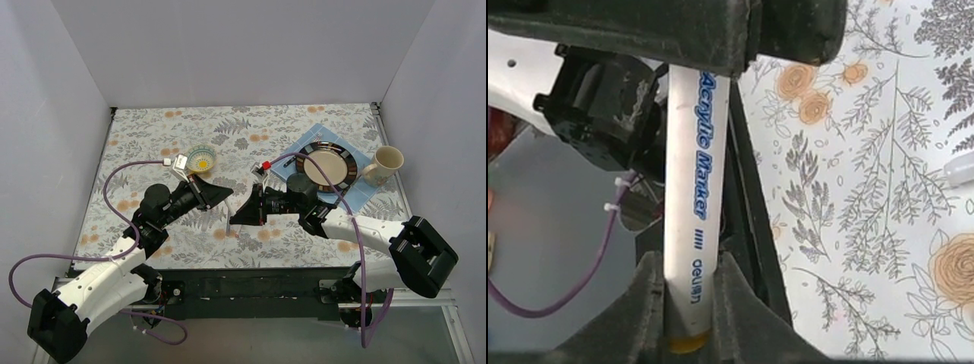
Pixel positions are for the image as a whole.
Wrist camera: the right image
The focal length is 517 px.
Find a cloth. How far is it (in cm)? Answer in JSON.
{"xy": [880, 160], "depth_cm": 34.1}
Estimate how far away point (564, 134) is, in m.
0.393
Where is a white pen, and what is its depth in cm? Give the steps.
Location: (694, 179)
Edges: (664, 209), (720, 211)
Apparent size = √((720 - 664)² + (211 - 209)²) = 56 px
Physical size ≈ 1.3 cm
Depth = focal length × physical size / apparent size = 517 × 1.3 / 56 = 12.0 cm
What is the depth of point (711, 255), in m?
0.125
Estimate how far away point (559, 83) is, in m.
0.381
